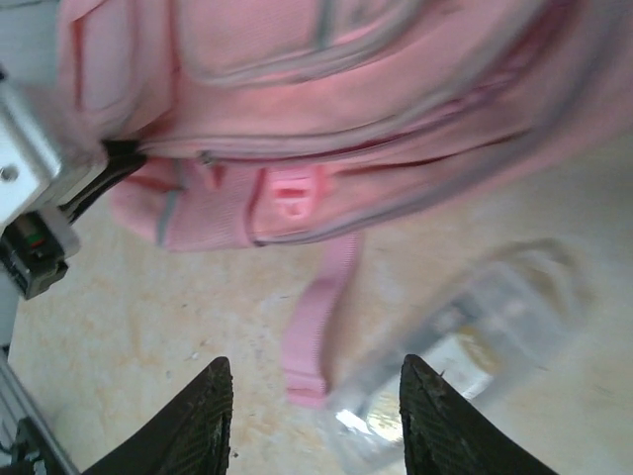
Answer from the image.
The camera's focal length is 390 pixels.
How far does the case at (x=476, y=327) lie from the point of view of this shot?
roughly 17.4 cm
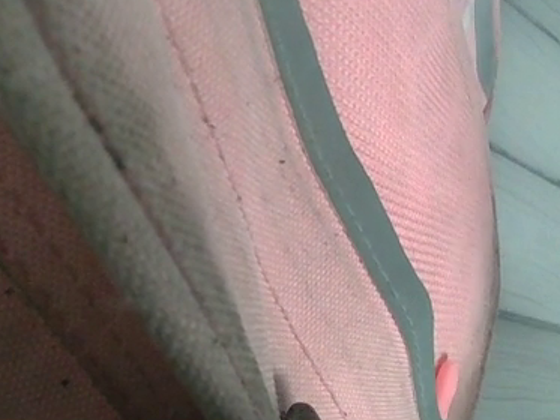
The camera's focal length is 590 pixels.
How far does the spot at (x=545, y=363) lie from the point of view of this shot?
roughly 69.5 cm
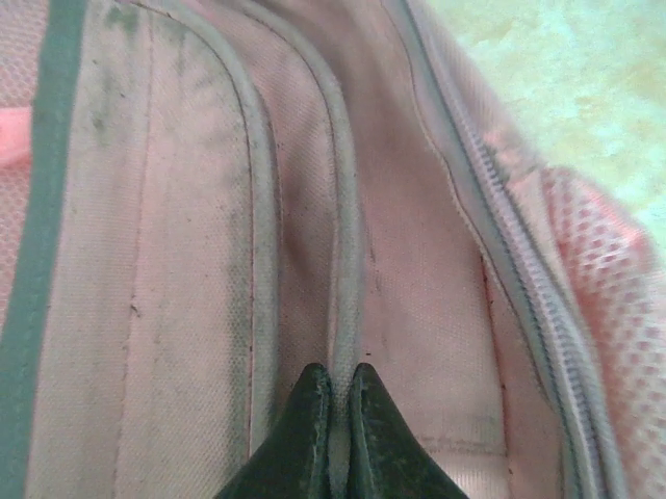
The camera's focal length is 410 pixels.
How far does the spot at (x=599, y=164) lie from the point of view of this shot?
roughly 16.1 cm
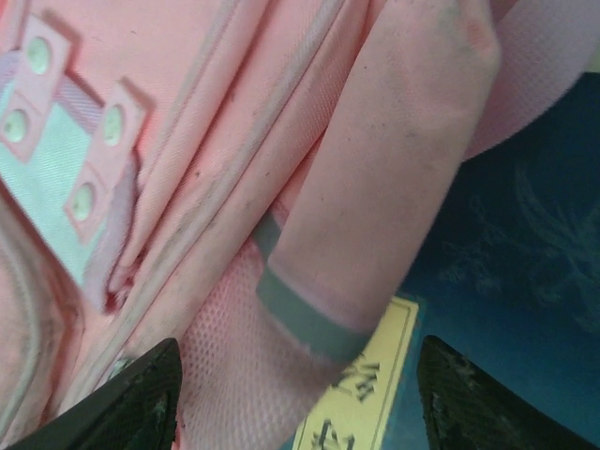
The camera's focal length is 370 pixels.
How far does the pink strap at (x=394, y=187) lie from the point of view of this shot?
roughly 8.8 cm
